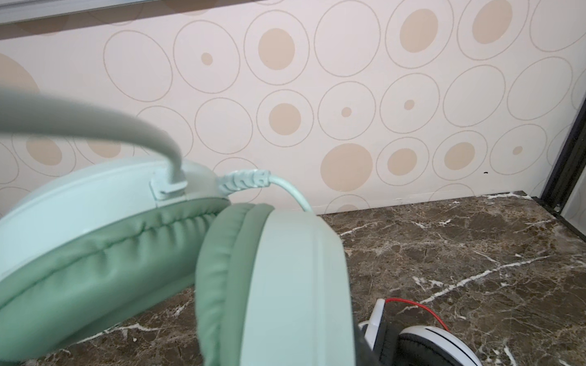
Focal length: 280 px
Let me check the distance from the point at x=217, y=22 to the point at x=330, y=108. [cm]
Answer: 22.3cm
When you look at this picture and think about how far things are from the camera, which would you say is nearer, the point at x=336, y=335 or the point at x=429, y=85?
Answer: the point at x=336, y=335
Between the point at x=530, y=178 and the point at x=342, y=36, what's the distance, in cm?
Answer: 49.0cm
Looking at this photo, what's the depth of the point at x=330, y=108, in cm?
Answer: 48.7cm
